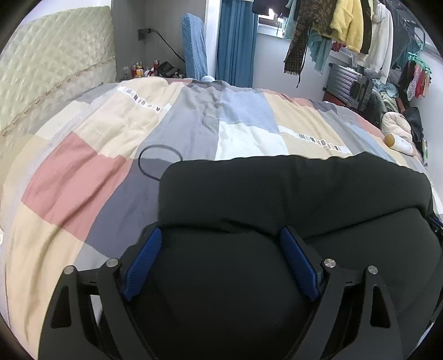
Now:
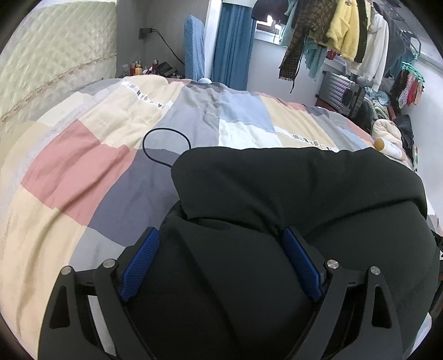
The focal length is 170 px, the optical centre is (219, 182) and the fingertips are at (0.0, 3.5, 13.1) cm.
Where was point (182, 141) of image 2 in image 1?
[178, 149]
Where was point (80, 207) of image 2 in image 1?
[78, 222]
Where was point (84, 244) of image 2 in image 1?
[82, 259]
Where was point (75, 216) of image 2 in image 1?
[73, 231]
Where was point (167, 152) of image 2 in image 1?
[161, 161]
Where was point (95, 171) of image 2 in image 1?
[92, 185]
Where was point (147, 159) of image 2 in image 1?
[140, 172]
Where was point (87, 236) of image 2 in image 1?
[84, 251]
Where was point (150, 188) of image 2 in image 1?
[145, 201]
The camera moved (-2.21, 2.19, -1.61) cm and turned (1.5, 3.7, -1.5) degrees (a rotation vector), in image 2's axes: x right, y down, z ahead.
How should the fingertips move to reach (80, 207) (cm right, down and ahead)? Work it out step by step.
In image 1: (78, 222)
Lens distortion: too large to triangulate
Depth ≈ 18.6 cm
Right of the camera ≈ -20.4 cm
Down from the camera ≈ 3.7 cm
From the fingertips = (right, down, depth) − fingertips = (-20.4, 3.7, 18.6) − (0.0, 3.5, 13.1) = (-20.4, 0.2, 5.5) cm
Between the fingers? no
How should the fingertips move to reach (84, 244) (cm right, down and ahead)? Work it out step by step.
In image 1: (82, 259)
Lens distortion: too large to triangulate
Depth ≈ 14.7 cm
Right of the camera ≈ -16.6 cm
Down from the camera ≈ 7.7 cm
From the fingertips = (right, down, depth) − fingertips = (-16.6, 7.7, 14.7) − (0.0, 3.5, 13.1) = (-16.6, 4.2, 1.6) cm
Between the fingers? no
